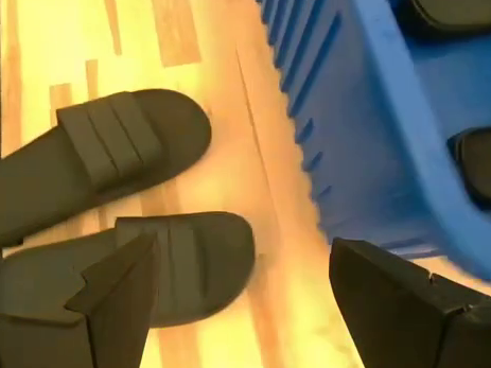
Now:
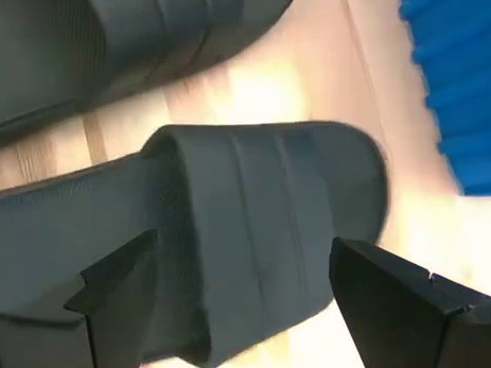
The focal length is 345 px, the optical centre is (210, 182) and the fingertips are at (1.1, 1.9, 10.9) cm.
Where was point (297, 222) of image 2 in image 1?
[177, 264]
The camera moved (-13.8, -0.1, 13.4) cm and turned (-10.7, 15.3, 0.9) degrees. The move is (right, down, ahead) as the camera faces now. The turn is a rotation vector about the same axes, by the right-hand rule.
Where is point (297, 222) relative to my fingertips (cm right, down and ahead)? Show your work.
In image 1: (177, 264)
Lens distortion: small
With the camera's turn undone = (177, 264) rotated by (10.7, -15.3, -0.9) degrees = (82, 202)
Parallax in x = 82 - 297 = -215 px
Pixels from centre = 82 - 210 = -128 px
Depth = (focal length · move right - pixels from centre · move ahead) / parallax = (345 · (-13.8) - (-128) · 13.4) / (-215) = (-4761 - (-1715.2)) / (-215) = -3045.8 / (-215) = 14.2 cm
Right of the camera = (x - centre x) · depth / focal length = (297 - 210) · 14.2 / 345 = 3.6 cm
Down from the camera = (y - centre y) · depth / focal length = (222 - 182) · 14.2 / 345 = 1.6 cm
From the fingertips = (right, down, depth) - fingertips = (3.6, 1.6, 14.2) - (1.1, 1.9, 10.9) = (2.5, -0.3, 3.3) cm
Between the fingers? no
